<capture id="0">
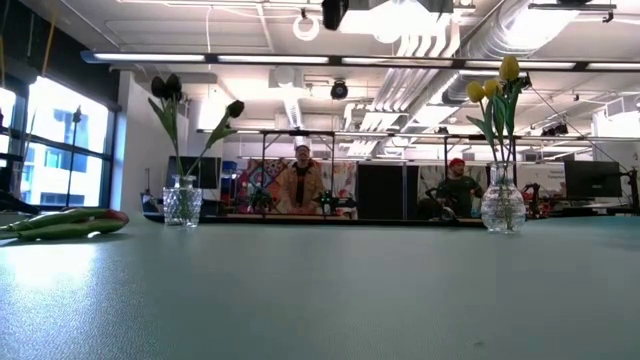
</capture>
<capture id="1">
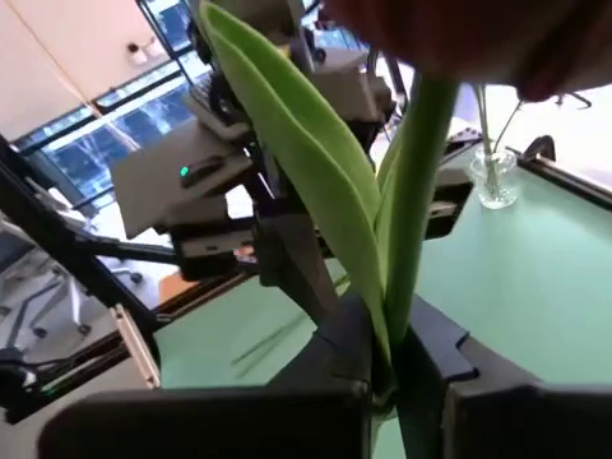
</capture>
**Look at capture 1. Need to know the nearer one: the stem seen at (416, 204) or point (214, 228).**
the stem seen at (416, 204)

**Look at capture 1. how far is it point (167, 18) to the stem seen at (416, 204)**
332.0 centimetres

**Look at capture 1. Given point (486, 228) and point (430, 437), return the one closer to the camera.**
point (430, 437)

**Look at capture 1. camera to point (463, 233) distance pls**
66.0 centimetres

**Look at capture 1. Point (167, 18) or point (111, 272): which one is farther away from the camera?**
point (167, 18)

